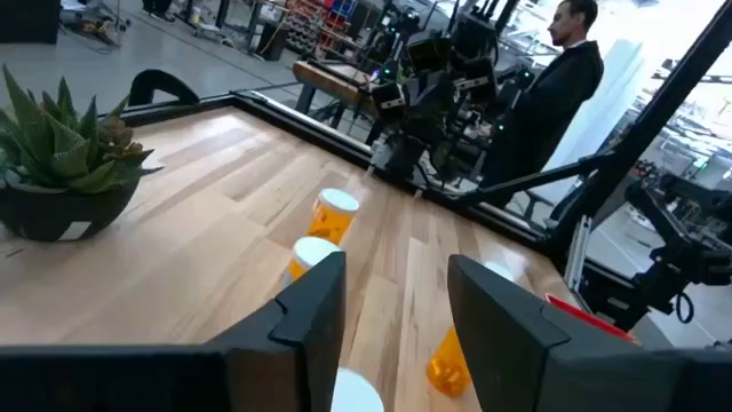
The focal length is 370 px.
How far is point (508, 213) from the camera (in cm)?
84.2
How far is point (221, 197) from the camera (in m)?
0.438
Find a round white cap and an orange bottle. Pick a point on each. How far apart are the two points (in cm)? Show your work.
Round white cap: at (332, 196), depth ≈ 40.7 cm
Orange bottle: at (448, 375), depth ≈ 31.8 cm
Gap in the image plane ≈ 19.2 cm
Depth gap = 40.7 - 31.8 = 8.9 cm
Straight-line distance = sqrt(gap in the image plane^2 + depth gap^2) = sqrt(19.2^2 + 8.9^2) = 21.2 cm
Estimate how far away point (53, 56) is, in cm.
273.7
